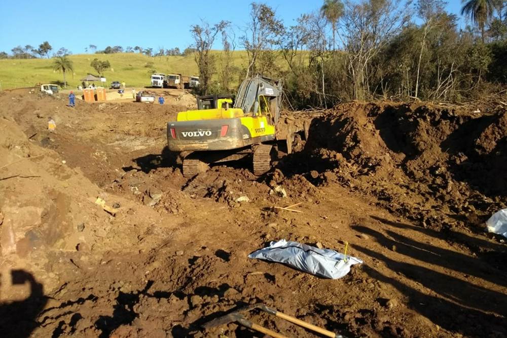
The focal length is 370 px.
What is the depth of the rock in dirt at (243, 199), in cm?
792.6
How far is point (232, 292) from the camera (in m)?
4.211
